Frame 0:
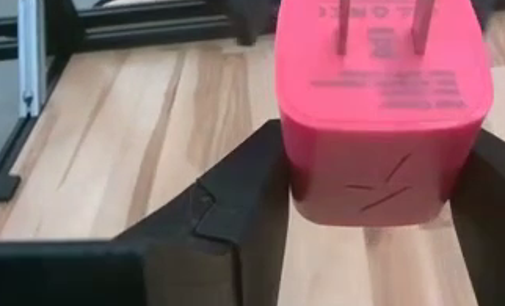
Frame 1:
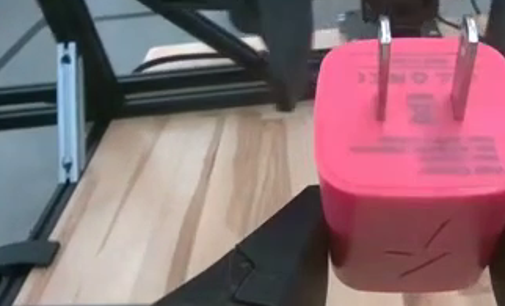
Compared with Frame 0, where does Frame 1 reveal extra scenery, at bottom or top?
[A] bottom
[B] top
B
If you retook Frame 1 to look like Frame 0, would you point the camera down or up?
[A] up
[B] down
B
